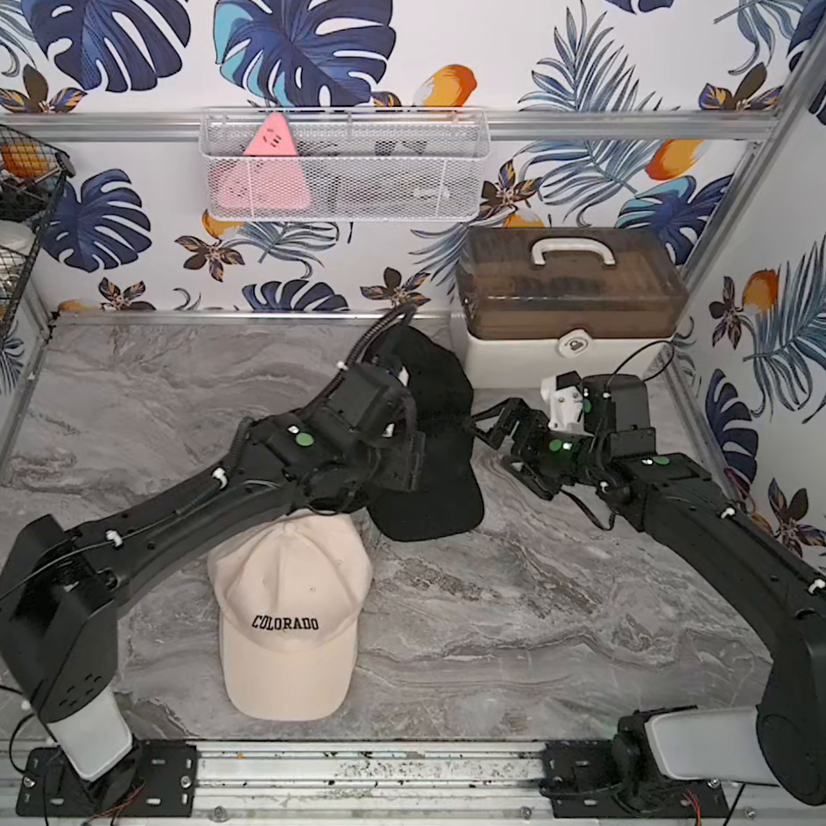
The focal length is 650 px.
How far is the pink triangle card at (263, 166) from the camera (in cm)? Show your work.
Real span ≈ 11.6 cm
Opposite edges: (263, 123), (263, 209)
Span in pixels = 209 - 123 = 86 px
Distance from the camera = focal length × real span / span in pixels = 650 × 11.6 / 86 = 87.7 cm
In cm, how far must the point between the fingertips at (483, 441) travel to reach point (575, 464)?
15.3
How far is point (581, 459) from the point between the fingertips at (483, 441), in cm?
16.2
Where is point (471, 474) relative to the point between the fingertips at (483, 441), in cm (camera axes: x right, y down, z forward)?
2.0, 6.3, 15.3
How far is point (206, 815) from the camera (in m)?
0.742
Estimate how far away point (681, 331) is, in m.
1.230
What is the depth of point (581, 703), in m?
0.819
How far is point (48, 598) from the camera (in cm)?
49.5
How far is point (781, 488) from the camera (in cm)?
95.9
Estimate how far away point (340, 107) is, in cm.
94.6
